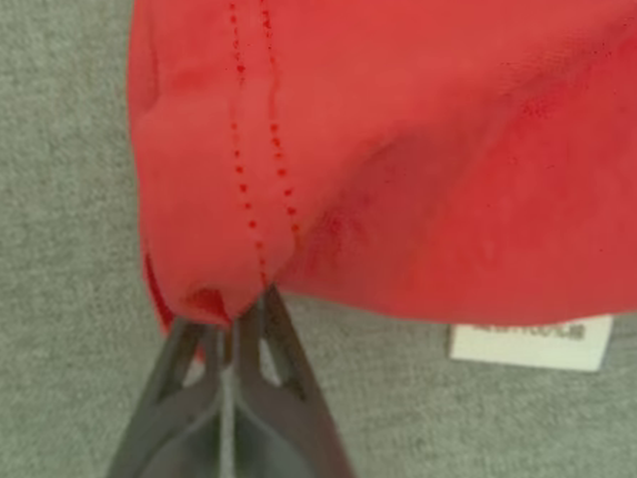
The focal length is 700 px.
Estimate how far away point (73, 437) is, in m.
0.113
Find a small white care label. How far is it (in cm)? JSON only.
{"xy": [532, 343], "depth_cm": 11.1}
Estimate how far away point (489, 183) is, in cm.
10.8
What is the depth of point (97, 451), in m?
0.113
